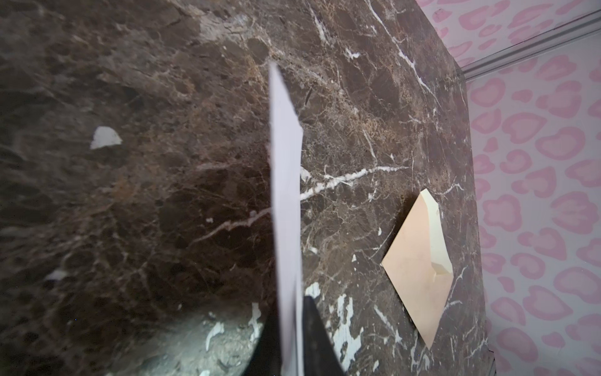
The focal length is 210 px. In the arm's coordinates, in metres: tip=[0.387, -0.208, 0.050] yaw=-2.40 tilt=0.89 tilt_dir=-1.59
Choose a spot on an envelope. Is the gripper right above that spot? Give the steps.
Envelope: at (416, 263)
Where the gripper would land: (246, 287)
Offset right in the image ~ 0.221 m
Offset up in the image ~ -0.014 m (measured parallel to the ground, though from here the point appears above the landing spot)
Image right, in the arm's axes = (cos(yaw), sin(yaw)) = (cos(-2.40), sin(-2.40)) = (-0.737, -0.675)
Image up, in the arm's axes = (-sin(yaw), cos(yaw)) = (0.675, -0.737)
Move = offset right * image right + offset up * image up = 0.221 * (-0.737, -0.675) + (-0.014) * (0.675, -0.737) = (-0.172, -0.139) m
Target = tip + move = (0.387, -0.208) + (-0.172, -0.139) = (0.215, -0.347) m
Distance to move = sqrt((-0.172)**2 + (-0.139)**2) = 0.221 m
Lined up (within 0.02 m)? 0.221 >= 0.02, so no
